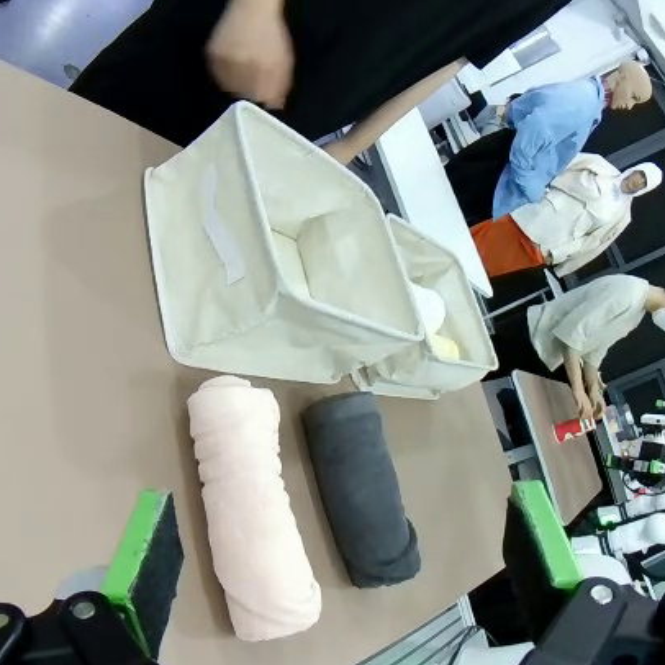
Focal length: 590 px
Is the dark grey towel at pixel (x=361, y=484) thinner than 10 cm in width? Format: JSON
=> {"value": true}
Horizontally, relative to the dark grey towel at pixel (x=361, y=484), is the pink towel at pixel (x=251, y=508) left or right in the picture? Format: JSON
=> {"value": "left"}
